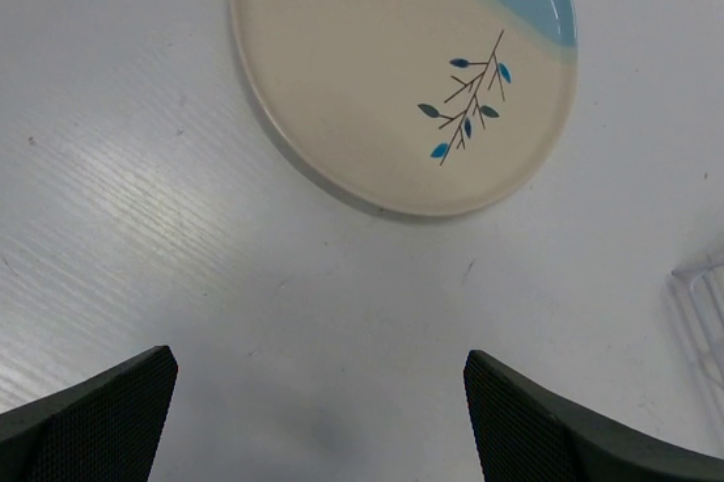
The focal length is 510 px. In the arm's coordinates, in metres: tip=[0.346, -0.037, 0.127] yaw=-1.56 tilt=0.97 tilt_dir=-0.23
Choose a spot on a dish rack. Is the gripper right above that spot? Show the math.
Dish rack: at (715, 292)
Going straight down, the gripper lands at: (253, 340)
Offset right in the image ≈ 0.324 m
Offset up in the image ≈ 0.031 m
Image right, in the arm's axes = (cos(yaw), sin(yaw)) = (cos(-1.56), sin(-1.56)) = (0.011, -1.000)
Image up, in the arm's axes = (-sin(yaw), cos(yaw)) = (1.000, 0.011)
Move = offset right × image right + offset up × image up = 0.324 × (0.011, -1.000) + 0.031 × (1.000, 0.011) = (0.035, -0.324) m
New position = tip + move = (0.346, -0.037) + (0.035, -0.324) = (0.381, -0.361) m
Length of the move = √(0.035² + (-0.324)²) = 0.326 m
Lined up (within 0.02 m)? 0.326 ≥ 0.02, so no
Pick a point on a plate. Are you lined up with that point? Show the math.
Plate: at (422, 93)
Going straight down, the gripper lands at: (253, 340)
Offset right in the image ≈ 0.088 m
Offset up in the image ≈ 0.135 m
Image right, in the arm's axes = (cos(yaw), sin(yaw)) = (cos(-1.56), sin(-1.56)) = (0.011, -1.000)
Image up, in the arm's axes = (-sin(yaw), cos(yaw)) = (1.000, 0.011)
Move = offset right × image right + offset up × image up = 0.088 × (0.011, -1.000) + 0.135 × (1.000, 0.011) = (0.136, -0.087) m
New position = tip + move = (0.346, -0.037) + (0.136, -0.087) = (0.482, -0.124) m
Length of the move = √(0.136² + (-0.087)²) = 0.161 m
Lined up (within 0.02 m)? 0.161 ≥ 0.02, so no
